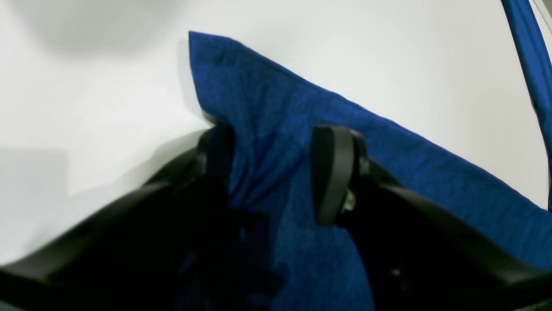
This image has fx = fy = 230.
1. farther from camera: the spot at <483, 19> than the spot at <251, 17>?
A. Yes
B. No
A
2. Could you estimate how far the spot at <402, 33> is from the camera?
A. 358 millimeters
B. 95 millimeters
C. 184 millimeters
C
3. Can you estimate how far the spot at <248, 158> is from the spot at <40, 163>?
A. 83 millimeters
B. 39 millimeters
A
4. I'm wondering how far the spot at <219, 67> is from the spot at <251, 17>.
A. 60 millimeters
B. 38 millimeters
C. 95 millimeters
B
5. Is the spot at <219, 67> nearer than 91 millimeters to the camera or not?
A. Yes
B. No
B
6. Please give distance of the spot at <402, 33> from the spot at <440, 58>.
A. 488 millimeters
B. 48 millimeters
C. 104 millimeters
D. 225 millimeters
B
